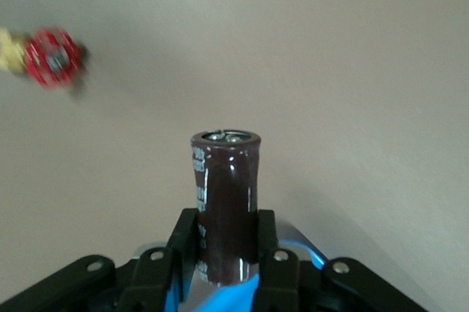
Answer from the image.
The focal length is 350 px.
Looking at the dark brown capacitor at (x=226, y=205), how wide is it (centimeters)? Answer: 2.5
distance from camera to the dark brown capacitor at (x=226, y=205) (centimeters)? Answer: 14.0
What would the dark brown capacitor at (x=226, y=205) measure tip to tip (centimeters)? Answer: 6.6
